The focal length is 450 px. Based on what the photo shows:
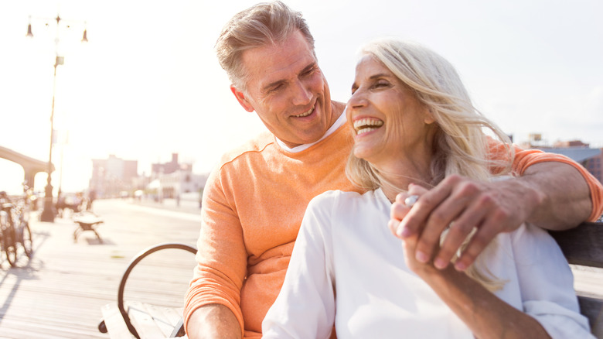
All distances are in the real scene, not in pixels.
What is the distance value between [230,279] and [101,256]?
7539mm

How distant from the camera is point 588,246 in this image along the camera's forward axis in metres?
1.19

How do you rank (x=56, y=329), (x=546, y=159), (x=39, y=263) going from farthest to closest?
(x=39, y=263) > (x=56, y=329) > (x=546, y=159)

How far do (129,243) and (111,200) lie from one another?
69.2 m

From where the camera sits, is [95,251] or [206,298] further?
[95,251]

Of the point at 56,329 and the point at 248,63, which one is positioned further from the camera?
the point at 56,329

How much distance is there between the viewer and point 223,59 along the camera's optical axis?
241 centimetres

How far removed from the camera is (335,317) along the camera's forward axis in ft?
5.06

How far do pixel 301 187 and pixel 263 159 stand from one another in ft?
0.98

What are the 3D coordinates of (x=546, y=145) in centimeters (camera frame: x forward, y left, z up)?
(5503, -3000, 299)

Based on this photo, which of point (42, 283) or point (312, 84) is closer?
point (312, 84)

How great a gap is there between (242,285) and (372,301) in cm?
92

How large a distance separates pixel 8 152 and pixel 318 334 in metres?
12.8

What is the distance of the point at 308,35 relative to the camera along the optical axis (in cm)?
238

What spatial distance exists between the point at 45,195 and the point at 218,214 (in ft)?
59.1

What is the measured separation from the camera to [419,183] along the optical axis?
5.16 ft

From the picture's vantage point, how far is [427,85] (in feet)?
4.98

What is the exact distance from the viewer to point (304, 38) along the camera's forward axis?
2.31 metres

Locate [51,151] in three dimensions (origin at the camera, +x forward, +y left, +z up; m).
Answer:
(18.53, 10.33, 0.75)

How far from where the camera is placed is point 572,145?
76.4m

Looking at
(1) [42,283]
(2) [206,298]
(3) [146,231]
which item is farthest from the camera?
(3) [146,231]

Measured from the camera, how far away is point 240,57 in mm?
2307

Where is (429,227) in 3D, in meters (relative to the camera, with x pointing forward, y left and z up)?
(0.86, -0.24, -0.11)
